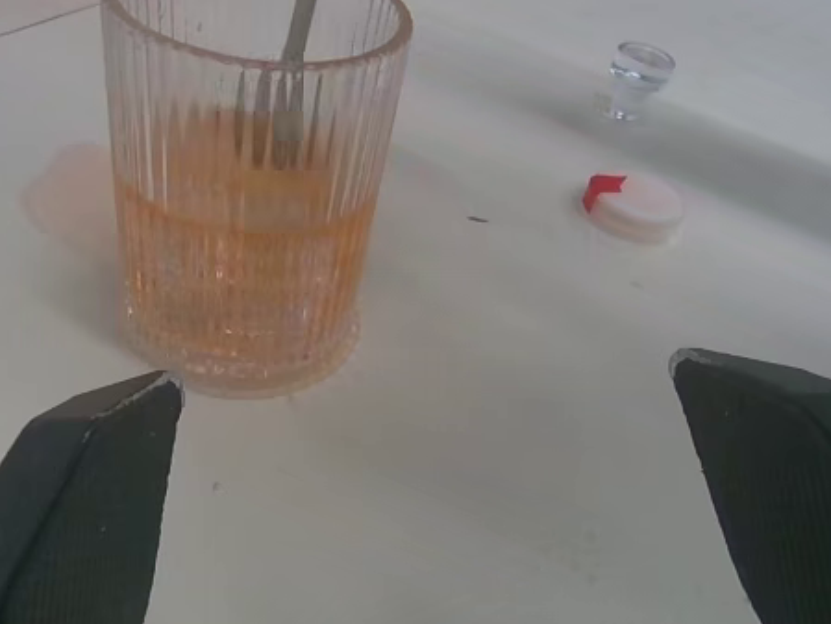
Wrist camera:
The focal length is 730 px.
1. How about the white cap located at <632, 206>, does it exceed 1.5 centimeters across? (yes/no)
Yes.
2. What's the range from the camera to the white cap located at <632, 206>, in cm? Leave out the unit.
28.4
